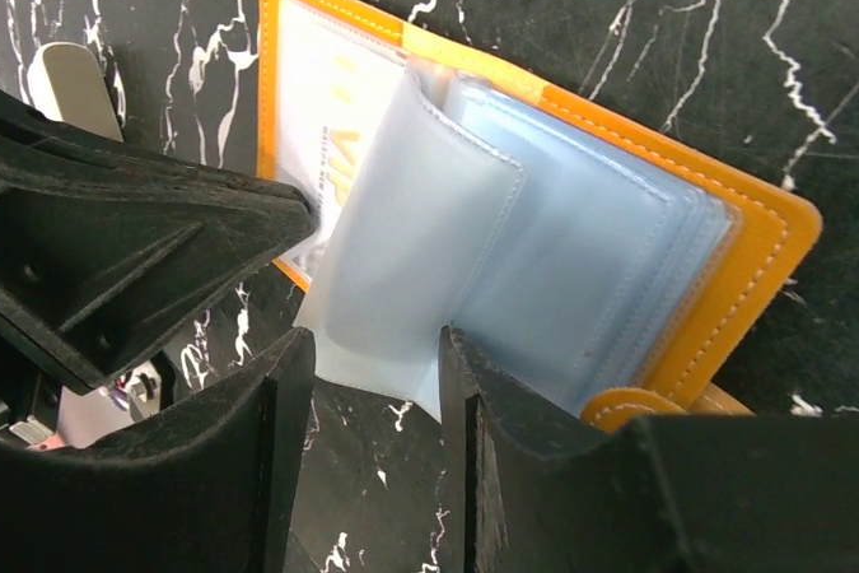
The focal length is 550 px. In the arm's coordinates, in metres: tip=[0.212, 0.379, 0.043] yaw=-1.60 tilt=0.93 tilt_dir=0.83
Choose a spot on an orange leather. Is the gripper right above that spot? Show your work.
Orange leather: at (770, 245)
Spot straight below the gripper: (404, 325)
Offset right in the picture ≈ 0.082 m
Offset up in the picture ≈ 0.037 m
Picture right, in the arm's axes = (cos(yaw), sin(yaw)) = (cos(-1.60), sin(-1.60)) = (-0.029, -1.000)
Picture up, in the arm's axes = (-sin(yaw), cos(yaw)) = (1.000, -0.029)
Move = offset right × picture right + offset up × picture up = 0.082 × (-0.029, -1.000) + 0.037 × (1.000, -0.029) = (0.035, -0.083) m
Target = tip + move = (0.212, 0.379) + (0.035, -0.083) = (0.247, 0.296) m
Distance to move = √(0.035² + (-0.083)²) = 0.090 m
Lined up (within 0.02 m)? 0.090 ≥ 0.02, so no
